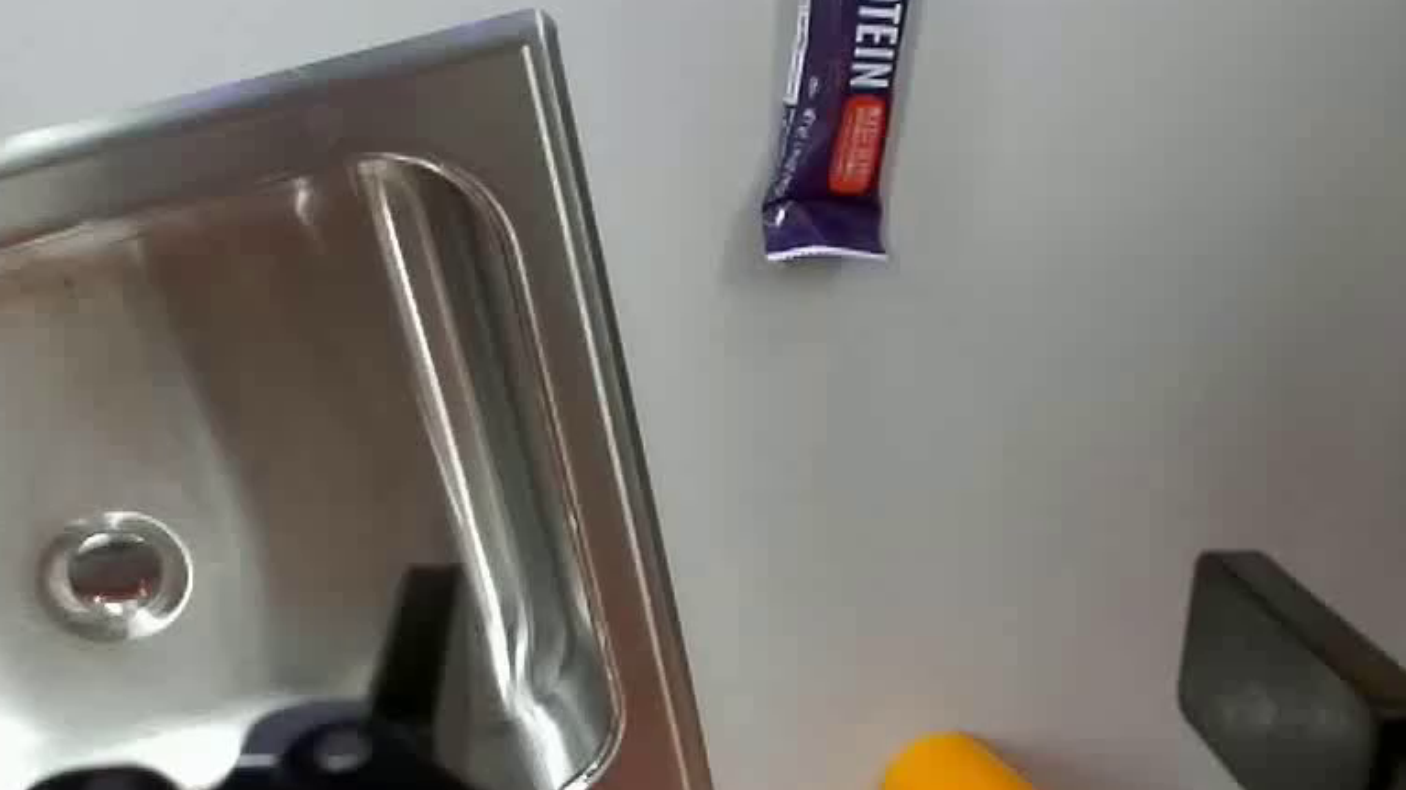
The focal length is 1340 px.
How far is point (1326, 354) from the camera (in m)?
0.607
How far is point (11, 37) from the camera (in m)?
0.438
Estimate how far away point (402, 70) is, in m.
0.464
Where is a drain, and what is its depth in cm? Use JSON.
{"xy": [118, 559], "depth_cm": 59.9}
